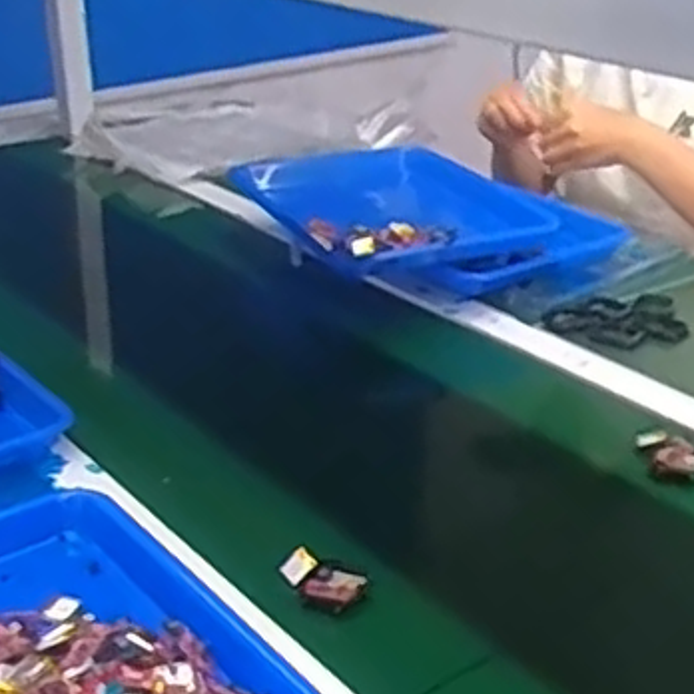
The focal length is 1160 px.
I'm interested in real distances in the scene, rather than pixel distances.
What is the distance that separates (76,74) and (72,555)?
1.399 meters

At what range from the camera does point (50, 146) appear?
5.412ft

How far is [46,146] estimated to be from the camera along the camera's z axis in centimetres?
166.9

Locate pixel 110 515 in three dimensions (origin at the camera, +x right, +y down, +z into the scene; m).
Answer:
(-0.152, 0.109, 0.740)

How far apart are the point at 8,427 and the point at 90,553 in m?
0.182

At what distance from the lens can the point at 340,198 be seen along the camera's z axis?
1.354 metres

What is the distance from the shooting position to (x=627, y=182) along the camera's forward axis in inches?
55.53

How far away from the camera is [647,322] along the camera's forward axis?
3.481 ft

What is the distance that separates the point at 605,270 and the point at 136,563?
25.42 inches

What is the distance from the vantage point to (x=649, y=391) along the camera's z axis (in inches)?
37.89

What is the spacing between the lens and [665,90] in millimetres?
1352

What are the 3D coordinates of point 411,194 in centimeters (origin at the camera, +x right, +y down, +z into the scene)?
(7.5, -17.6, 137.4)

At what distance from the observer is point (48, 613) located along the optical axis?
658 millimetres

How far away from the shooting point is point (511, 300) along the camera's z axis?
110.1 cm

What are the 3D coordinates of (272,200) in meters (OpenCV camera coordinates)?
(-0.086, -0.167, 1.350)
